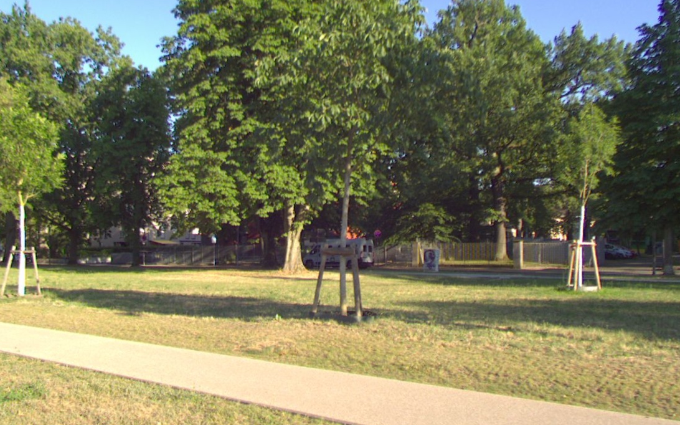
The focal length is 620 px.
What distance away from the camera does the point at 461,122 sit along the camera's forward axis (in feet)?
34.0

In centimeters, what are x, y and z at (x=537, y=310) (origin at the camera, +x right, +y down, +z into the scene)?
(408, 199, 1337)

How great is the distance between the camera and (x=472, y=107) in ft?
33.5

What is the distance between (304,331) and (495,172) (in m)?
41.9

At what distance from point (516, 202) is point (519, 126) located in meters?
19.1

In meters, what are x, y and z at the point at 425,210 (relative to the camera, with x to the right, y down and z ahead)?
(6.49, -0.07, 49.48)

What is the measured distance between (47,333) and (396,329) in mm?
5725

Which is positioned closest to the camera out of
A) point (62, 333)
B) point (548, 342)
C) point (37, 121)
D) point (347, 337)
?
point (548, 342)

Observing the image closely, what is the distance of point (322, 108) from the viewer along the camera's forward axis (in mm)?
9362

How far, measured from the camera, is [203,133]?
27637 mm

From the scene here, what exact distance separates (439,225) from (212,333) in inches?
1977

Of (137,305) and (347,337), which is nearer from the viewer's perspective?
(347,337)

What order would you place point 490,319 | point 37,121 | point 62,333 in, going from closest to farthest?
point 62,333 < point 490,319 < point 37,121

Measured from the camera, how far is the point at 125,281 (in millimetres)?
24397

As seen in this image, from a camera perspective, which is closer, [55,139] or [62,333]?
[62,333]

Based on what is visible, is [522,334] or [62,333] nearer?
[522,334]

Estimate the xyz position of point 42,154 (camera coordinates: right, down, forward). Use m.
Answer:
(-8.08, -1.53, 16.25)

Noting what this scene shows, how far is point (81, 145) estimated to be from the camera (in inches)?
1917

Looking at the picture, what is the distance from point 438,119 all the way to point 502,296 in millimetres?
7945

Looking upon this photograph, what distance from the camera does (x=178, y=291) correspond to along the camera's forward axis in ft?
62.6

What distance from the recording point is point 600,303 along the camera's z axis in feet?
47.8

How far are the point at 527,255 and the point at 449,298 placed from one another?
40.0 meters

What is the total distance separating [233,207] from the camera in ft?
89.9
